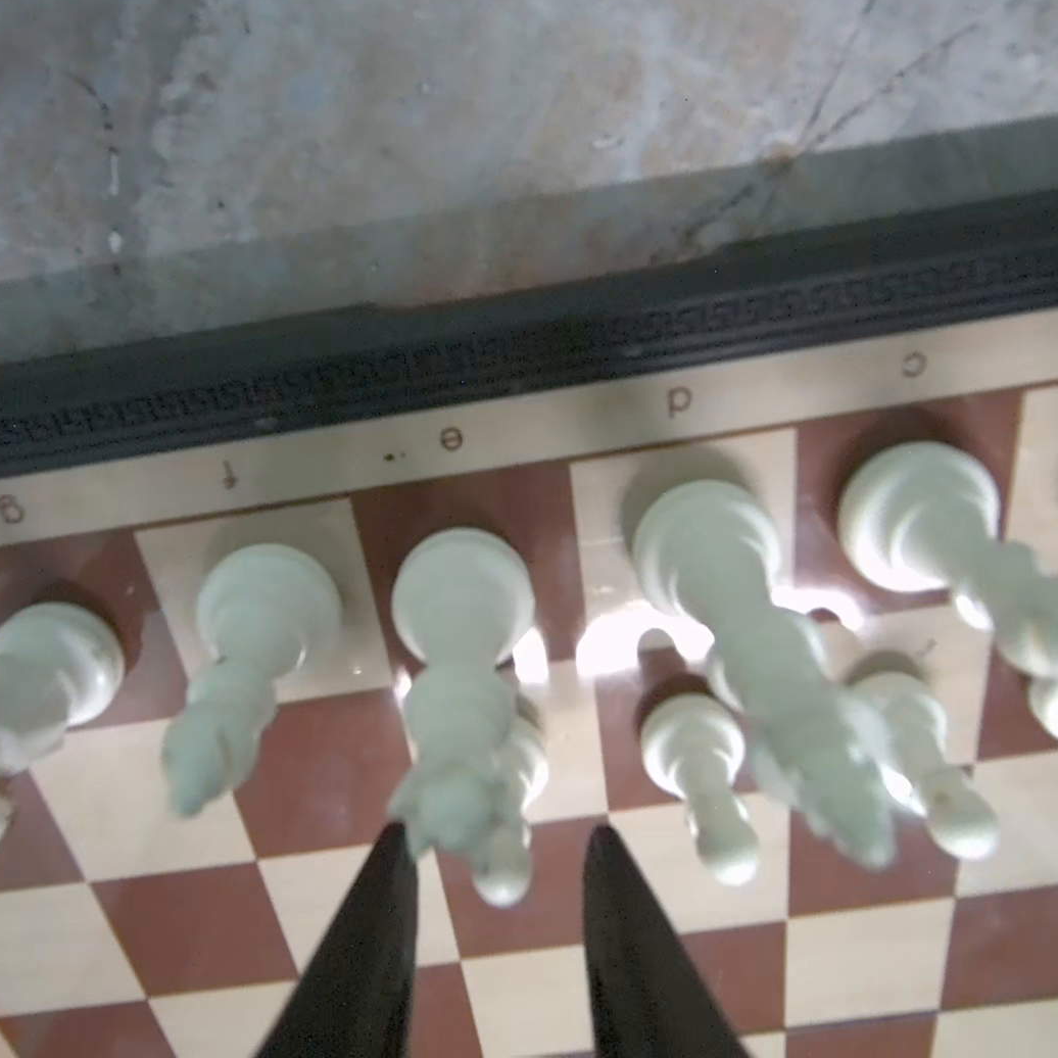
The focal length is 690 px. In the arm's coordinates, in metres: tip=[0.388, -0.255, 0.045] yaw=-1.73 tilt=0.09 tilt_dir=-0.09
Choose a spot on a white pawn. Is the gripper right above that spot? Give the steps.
White pawn: pixel (503, 872)
Where the gripper would land: (491, 863)
Error right in the picture ≈ 0.002 m
Error up in the picture ≈ 0.002 m
Picture right, in the arm's axes = (cos(yaw), sin(yaw)) = (cos(-1.73), sin(-1.73)) = (-0.159, -0.987)
Picture up, in the arm's axes = (-sin(yaw), cos(yaw)) = (0.987, -0.159)
Move = error right · picture right + error up · picture up = 0.002 · (-0.159, -0.987) + 0.002 · (0.987, -0.159) = (0.002, -0.002) m
Target = tip + move = (0.388, -0.255) + (0.002, -0.002) = (0.390, -0.257) m
Distance to move = √(0.002² + (-0.002)²) = 0.003 m
Lined up (within 0.02 m)? 0.003 < 0.02, so yes
